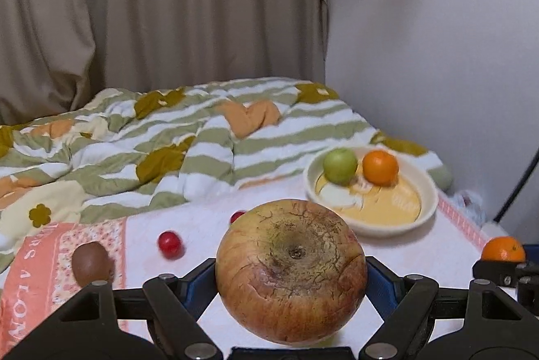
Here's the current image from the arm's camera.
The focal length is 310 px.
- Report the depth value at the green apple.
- 44.6 centimeters
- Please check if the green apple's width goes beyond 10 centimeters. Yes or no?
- no
